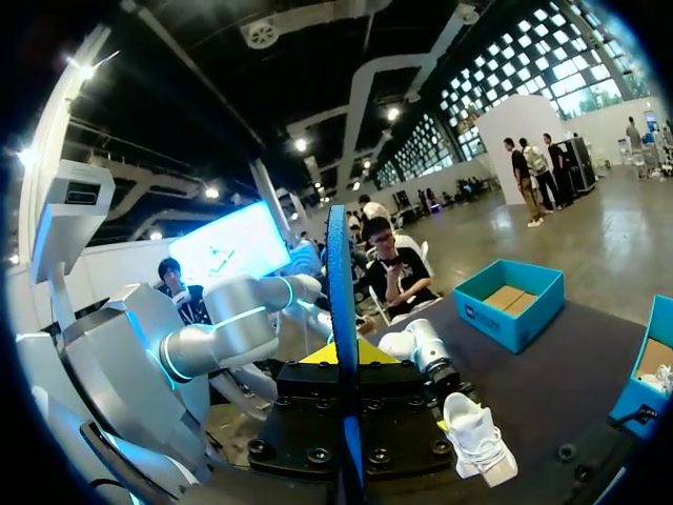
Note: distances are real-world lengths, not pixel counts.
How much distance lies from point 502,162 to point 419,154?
2.919 metres

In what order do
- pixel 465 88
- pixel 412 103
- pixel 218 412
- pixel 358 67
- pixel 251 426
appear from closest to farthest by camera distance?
pixel 251 426 → pixel 218 412 → pixel 358 67 → pixel 465 88 → pixel 412 103

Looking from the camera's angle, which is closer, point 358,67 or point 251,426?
point 251,426

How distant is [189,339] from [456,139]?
8.047 m

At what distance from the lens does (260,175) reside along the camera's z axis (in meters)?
5.284

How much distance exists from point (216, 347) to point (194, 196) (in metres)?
6.013

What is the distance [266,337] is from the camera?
1.301 ft

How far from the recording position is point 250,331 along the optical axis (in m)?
0.374

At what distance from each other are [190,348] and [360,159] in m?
7.310

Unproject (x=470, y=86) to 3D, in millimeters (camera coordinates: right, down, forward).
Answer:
(3448, -4978, 4248)

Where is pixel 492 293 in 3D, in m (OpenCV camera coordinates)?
(0.646, 0.157, 0.858)

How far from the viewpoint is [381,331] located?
105.7cm

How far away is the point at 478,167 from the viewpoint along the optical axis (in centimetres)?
620.6

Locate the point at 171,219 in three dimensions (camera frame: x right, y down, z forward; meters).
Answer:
(-4.790, -1.049, 4.406)

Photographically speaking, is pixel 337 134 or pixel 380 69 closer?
pixel 380 69

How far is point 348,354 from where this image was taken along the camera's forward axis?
0.088 meters

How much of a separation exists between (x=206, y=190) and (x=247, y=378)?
210.68 inches

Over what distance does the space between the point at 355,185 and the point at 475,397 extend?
6973mm

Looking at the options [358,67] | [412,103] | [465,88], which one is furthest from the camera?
[412,103]

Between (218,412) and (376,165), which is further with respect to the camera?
(376,165)

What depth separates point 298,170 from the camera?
253.23 inches

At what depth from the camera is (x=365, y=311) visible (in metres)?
3.245

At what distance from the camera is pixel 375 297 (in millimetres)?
1778
